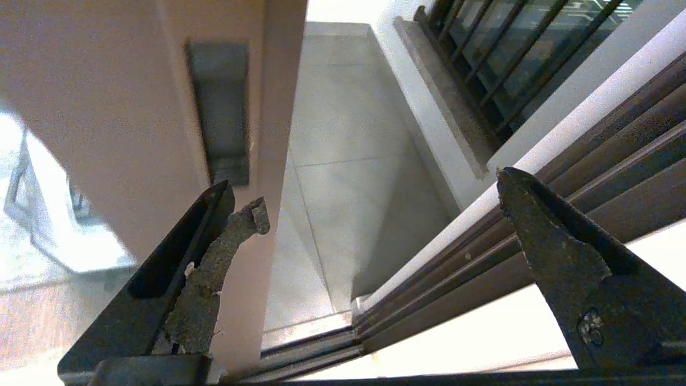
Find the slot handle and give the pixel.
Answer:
[220, 112]

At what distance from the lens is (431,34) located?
158.5 centimetres
